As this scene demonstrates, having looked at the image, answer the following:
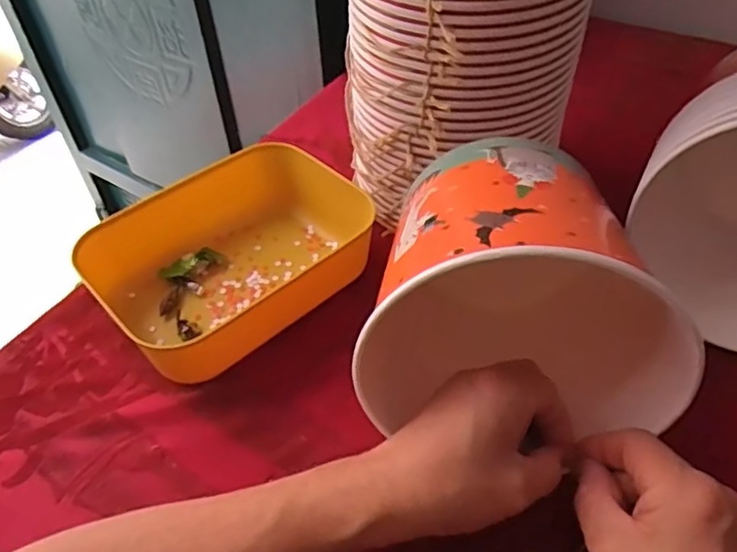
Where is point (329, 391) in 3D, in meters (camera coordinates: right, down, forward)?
(-0.025, 0.075, 0.386)

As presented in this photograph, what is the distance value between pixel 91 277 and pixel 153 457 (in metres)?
0.144

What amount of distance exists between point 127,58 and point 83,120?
35.5 centimetres

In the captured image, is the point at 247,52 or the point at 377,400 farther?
the point at 247,52

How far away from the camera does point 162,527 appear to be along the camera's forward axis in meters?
0.280

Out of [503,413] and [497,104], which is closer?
[503,413]

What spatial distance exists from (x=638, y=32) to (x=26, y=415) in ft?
2.481

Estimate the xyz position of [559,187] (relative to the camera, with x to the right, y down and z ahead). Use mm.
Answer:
(98, -46, 307)

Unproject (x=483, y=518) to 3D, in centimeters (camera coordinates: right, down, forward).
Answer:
(5.3, 11.3, 27.7)

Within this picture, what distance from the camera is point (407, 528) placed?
0.897 feet

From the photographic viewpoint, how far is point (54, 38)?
3.651 ft

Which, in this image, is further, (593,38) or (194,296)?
(593,38)

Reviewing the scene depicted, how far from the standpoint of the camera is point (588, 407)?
0.330 metres

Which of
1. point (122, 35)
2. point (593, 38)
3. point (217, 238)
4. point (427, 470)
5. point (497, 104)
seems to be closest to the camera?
point (427, 470)

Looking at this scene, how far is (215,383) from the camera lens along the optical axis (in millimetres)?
393

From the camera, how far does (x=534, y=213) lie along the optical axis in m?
0.277

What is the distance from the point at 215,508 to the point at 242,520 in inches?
0.83

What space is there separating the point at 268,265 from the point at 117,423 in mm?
157

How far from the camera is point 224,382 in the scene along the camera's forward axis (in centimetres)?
39.4

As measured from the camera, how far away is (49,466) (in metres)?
0.364

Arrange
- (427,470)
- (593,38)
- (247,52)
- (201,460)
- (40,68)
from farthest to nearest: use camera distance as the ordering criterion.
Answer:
(40,68) → (247,52) → (593,38) → (201,460) → (427,470)

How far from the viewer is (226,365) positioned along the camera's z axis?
39.2 cm

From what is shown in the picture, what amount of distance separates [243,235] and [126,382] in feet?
0.541
